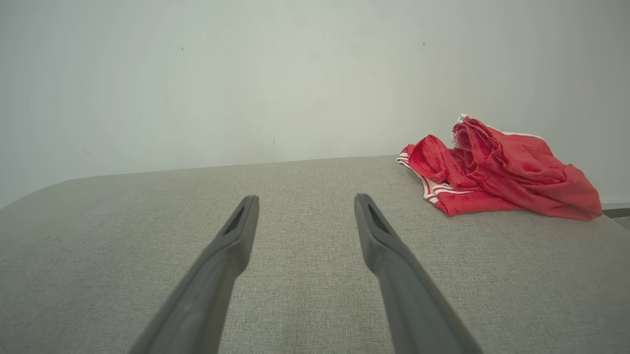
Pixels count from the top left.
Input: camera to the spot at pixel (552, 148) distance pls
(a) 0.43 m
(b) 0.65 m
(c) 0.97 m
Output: b
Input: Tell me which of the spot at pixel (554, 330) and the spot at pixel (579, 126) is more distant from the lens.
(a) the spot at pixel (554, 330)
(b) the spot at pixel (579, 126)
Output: b
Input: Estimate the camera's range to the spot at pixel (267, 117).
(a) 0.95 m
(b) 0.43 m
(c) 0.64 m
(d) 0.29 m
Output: c
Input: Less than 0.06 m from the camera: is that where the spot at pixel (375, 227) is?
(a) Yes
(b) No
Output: b
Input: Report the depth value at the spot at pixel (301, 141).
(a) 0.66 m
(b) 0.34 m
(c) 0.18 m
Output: a
